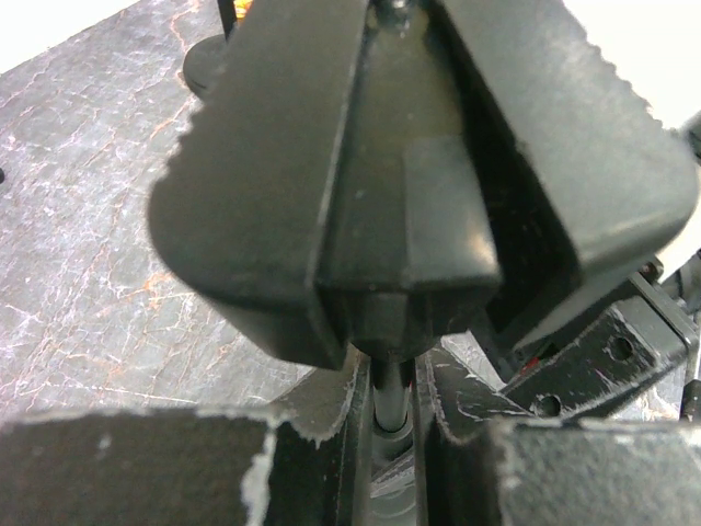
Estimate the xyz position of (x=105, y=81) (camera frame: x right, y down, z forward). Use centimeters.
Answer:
(-25.3, -18.9, 51.9)

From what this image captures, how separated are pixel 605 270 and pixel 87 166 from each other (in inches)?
19.32

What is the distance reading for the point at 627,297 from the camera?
138 millimetres

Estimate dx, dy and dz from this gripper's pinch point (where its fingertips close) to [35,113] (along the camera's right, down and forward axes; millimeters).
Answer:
(-315, -163, 339)

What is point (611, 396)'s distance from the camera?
136mm

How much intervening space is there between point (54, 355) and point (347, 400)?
1.112ft

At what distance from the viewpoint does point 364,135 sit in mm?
56

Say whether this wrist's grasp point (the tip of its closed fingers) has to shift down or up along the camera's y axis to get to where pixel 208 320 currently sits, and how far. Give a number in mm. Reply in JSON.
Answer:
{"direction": "down", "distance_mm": 24}

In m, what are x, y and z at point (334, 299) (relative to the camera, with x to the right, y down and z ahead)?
(-0.002, 0.004, 0.052)

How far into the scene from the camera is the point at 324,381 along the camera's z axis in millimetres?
91

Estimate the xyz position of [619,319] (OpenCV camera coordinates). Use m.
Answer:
(0.079, 0.017, 0.132)

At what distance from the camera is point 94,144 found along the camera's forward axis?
467 millimetres

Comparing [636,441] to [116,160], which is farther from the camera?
[116,160]

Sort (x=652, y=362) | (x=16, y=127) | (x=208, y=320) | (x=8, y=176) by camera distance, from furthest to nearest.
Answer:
(x=16, y=127)
(x=8, y=176)
(x=208, y=320)
(x=652, y=362)

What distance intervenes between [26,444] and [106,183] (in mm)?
454

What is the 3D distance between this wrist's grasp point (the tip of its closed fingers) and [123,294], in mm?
295

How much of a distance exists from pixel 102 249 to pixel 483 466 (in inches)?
16.70

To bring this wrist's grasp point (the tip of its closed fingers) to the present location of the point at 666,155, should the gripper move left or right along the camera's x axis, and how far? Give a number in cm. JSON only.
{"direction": "right", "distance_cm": 1.9}

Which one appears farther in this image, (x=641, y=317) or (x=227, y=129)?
(x=641, y=317)

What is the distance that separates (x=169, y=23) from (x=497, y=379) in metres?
0.551

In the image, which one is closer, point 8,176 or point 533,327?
point 533,327

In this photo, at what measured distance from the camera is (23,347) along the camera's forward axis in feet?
1.156

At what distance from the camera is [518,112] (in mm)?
50

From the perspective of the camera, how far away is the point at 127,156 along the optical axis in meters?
0.460

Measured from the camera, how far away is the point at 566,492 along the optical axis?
0.029 metres

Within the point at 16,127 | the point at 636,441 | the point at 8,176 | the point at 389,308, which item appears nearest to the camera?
the point at 636,441
